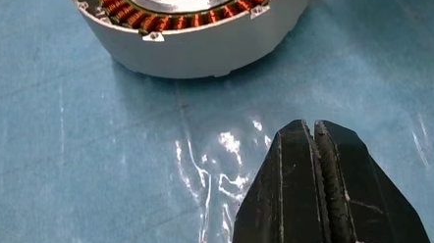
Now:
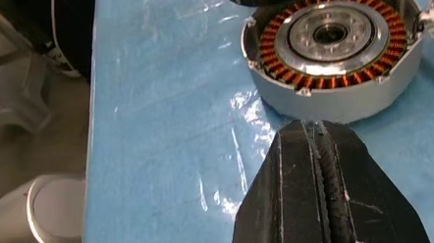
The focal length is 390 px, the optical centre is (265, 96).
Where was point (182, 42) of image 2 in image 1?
out of view
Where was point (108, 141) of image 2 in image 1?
out of view
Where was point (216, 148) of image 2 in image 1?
[33, 108]
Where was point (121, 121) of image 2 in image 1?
out of view
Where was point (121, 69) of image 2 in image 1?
out of view
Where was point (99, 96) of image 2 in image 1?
out of view
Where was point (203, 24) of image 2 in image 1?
out of view
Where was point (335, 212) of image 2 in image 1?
on the gripper
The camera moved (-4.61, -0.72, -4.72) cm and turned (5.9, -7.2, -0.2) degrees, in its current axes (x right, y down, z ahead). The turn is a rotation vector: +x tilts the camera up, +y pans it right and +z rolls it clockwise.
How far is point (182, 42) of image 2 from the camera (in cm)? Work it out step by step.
Same point in image 1: out of view, so can't triangulate
Estimated depth ~ 27.6 cm
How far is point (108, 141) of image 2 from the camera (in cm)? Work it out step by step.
Same point in image 1: out of view, so can't triangulate
Estimated depth ~ 23.0 cm
